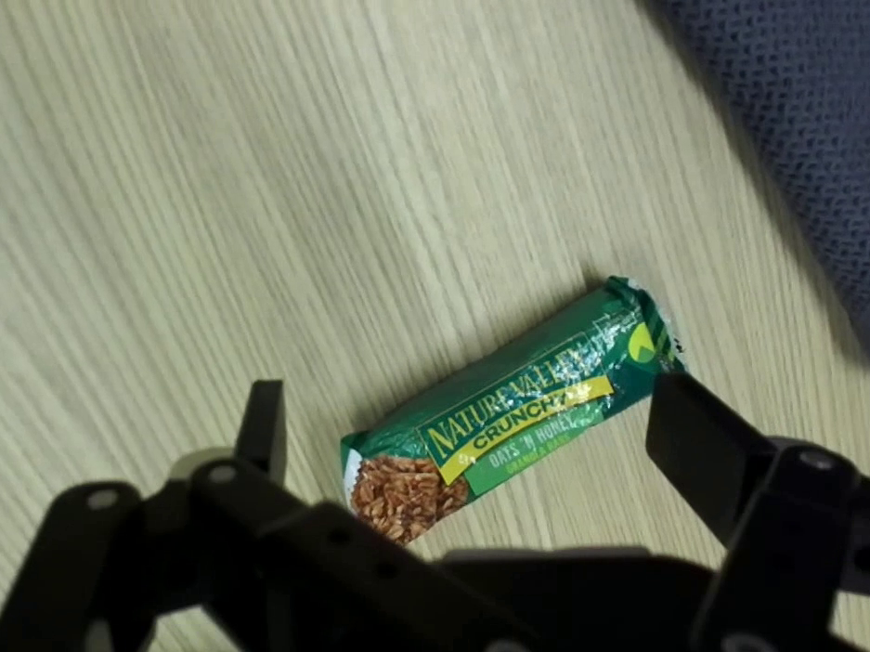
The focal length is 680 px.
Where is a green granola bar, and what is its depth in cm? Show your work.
Position in the image: (498, 408)
Opposite edges: (476, 360), (537, 461)
Apparent span = √((537 - 476)² + (461 - 360)²) = 118 px
Real span ≈ 4.1 cm
Distance = focal length · real span / apparent span = 680 · 4.1 / 118 = 23.6 cm
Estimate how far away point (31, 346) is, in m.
0.222
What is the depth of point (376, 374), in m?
0.246
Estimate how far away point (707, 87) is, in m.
0.233
